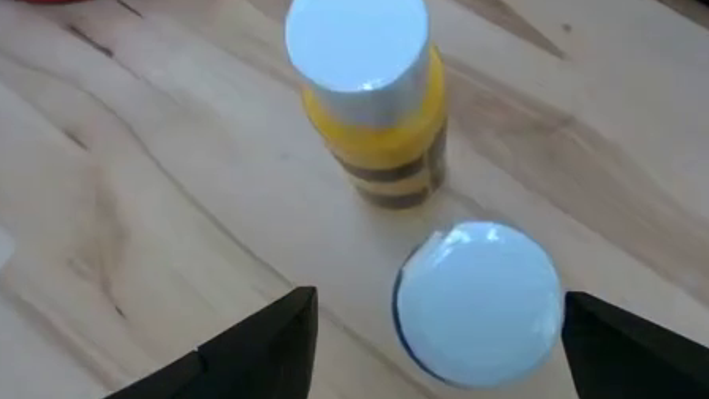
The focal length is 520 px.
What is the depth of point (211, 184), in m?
0.197
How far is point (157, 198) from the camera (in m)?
0.199
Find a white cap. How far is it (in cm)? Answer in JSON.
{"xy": [478, 303], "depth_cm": 8.4}
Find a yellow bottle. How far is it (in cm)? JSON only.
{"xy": [361, 86], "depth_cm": 9.2}
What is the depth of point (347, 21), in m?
0.094
